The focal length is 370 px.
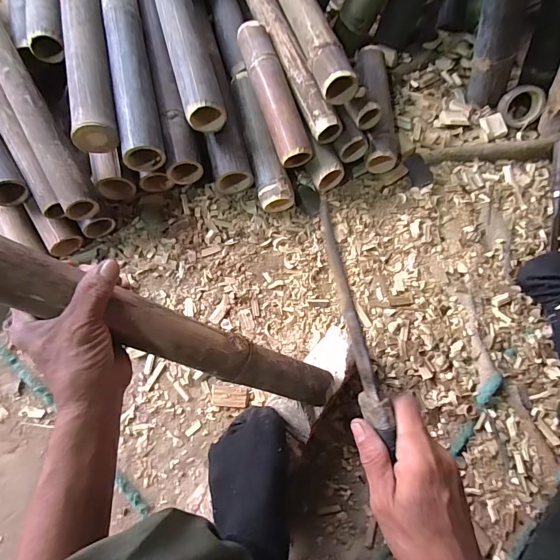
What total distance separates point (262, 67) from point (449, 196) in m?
0.407

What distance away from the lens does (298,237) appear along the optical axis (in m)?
0.653

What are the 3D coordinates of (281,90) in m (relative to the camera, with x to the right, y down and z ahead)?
(0.002, -0.319, 0.616)

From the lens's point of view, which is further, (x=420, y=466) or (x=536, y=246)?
(x=536, y=246)

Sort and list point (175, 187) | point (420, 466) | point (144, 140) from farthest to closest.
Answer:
point (175, 187)
point (144, 140)
point (420, 466)

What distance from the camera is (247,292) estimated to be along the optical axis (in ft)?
2.052

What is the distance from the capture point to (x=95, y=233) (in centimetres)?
61.9

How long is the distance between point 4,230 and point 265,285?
1.444 ft

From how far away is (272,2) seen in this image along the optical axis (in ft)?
2.206

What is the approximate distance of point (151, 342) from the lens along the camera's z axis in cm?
37.3

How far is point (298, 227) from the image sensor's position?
0.660 metres

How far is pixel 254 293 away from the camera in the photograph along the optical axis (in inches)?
24.65

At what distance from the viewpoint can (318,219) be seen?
26.15 inches

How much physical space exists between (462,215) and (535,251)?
0.138 meters

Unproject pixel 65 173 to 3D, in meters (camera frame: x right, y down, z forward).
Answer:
(-0.322, -0.159, 0.548)

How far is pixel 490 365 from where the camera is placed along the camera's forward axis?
584 millimetres

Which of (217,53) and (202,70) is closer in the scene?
(202,70)

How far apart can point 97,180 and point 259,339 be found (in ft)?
1.209

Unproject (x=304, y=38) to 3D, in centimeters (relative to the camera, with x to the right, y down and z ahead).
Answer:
(4.0, -39.7, 60.1)

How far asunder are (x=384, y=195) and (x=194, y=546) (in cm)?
61.0

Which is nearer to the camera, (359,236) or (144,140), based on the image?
(144,140)

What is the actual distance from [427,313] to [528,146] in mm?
379

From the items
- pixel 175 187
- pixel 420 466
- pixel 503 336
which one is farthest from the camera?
pixel 175 187
